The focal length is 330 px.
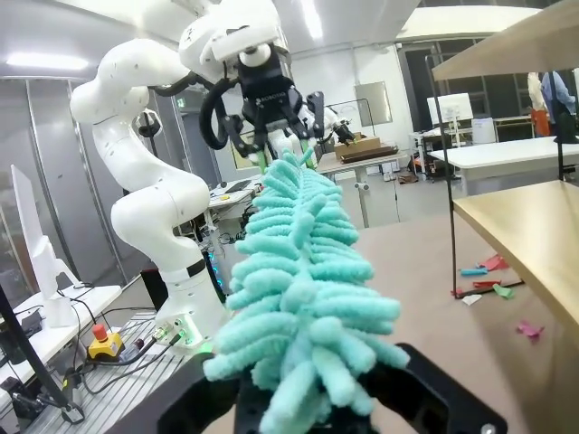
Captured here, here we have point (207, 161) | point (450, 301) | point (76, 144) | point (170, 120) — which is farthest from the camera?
point (207, 161)

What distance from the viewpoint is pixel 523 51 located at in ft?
0.676

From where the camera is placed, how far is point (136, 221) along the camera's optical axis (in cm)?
61.8

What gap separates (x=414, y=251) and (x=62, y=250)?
3490 mm

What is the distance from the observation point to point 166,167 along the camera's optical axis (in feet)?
2.379

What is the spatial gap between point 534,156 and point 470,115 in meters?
3.674

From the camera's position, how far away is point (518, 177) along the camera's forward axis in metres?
1.440

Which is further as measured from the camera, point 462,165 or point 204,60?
point 462,165

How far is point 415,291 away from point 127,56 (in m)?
0.719

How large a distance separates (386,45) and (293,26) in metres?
2.288

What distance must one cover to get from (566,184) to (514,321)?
0.216 m

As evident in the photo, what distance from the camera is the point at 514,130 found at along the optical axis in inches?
205.28

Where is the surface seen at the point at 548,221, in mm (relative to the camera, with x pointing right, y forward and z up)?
(277, 272, 3)

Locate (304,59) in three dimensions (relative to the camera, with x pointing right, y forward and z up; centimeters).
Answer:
(23.7, 514.7, 287.5)

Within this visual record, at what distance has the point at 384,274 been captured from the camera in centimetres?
60.6

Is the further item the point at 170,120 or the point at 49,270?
the point at 170,120

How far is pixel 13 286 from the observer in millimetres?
2035

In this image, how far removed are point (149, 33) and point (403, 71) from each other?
14.522 ft

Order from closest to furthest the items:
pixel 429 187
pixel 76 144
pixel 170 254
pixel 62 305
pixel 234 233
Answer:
pixel 170 254, pixel 62 305, pixel 234 233, pixel 76 144, pixel 429 187

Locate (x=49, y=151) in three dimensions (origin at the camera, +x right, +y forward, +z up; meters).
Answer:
(-2.588, 2.750, 0.789)

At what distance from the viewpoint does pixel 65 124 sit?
297.7 cm

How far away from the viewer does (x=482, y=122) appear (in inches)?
162.33

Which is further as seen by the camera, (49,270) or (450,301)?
(49,270)
